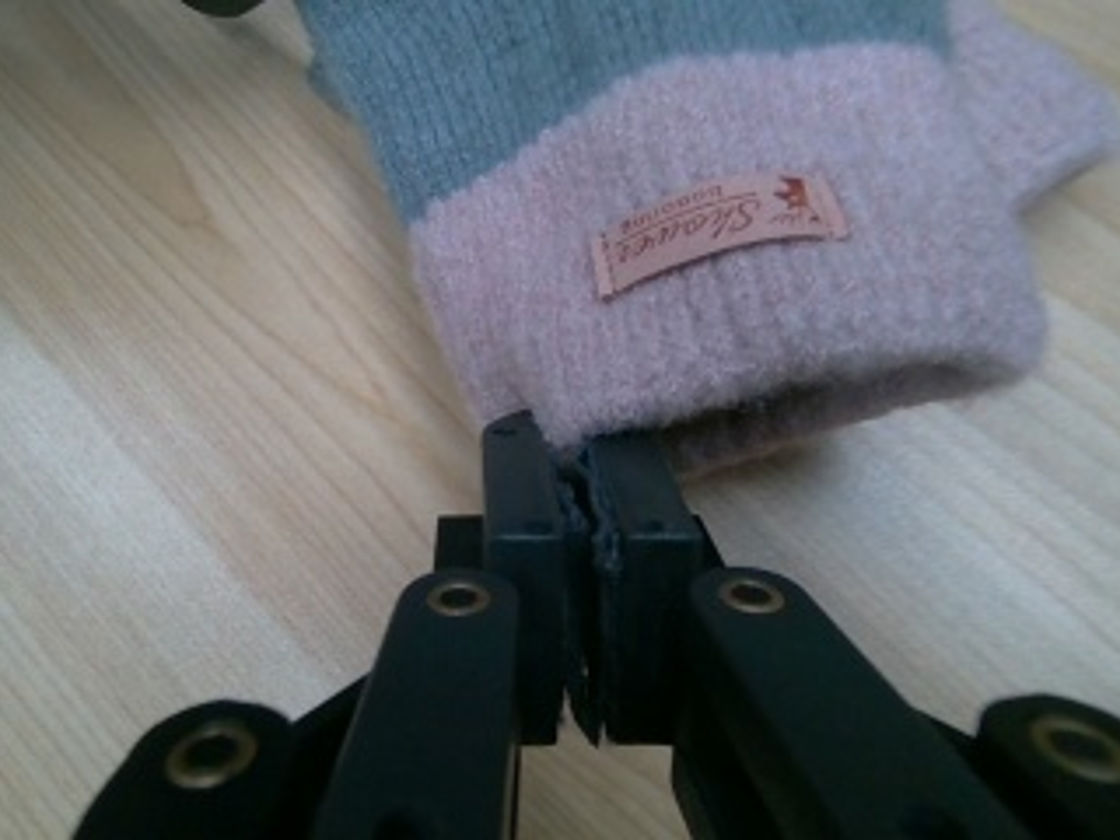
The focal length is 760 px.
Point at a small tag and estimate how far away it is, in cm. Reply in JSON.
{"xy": [740, 211], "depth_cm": 10.2}
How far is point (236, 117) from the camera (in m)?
0.15
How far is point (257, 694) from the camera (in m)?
0.12
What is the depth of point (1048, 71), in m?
0.13
